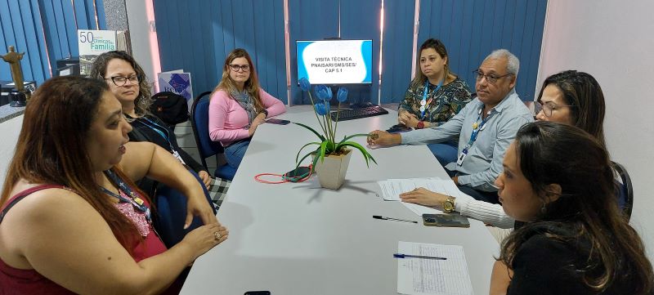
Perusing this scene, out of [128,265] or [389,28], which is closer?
[128,265]

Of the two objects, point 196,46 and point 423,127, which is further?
point 196,46

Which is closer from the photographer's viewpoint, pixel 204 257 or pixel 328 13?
pixel 204 257

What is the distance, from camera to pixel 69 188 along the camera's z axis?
0.96 m

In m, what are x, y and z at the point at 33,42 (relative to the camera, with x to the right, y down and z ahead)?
(-2.00, -0.71, 2.79)

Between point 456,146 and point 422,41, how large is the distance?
1.20 m

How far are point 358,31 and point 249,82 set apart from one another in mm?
1103

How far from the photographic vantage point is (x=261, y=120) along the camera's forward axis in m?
2.84

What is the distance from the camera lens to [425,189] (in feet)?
5.32

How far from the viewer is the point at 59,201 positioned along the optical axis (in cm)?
91

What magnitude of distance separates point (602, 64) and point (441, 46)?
110 cm

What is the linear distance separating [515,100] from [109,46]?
8.17 feet

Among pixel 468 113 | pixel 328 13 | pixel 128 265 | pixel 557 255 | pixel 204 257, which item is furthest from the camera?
pixel 328 13

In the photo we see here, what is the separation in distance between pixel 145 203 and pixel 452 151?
6.27ft

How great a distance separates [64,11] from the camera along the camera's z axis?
283 cm

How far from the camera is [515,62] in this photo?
80.8 inches

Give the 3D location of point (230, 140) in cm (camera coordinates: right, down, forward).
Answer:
(-62, -4, 265)

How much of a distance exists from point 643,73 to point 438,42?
4.03 ft

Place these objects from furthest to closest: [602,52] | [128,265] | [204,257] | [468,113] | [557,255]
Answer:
[602,52]
[468,113]
[204,257]
[128,265]
[557,255]

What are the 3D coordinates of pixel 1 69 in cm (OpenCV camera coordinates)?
(-213, -51, 269)

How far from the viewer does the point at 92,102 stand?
1.01 meters

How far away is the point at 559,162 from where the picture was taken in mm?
869

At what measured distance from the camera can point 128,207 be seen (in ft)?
3.97
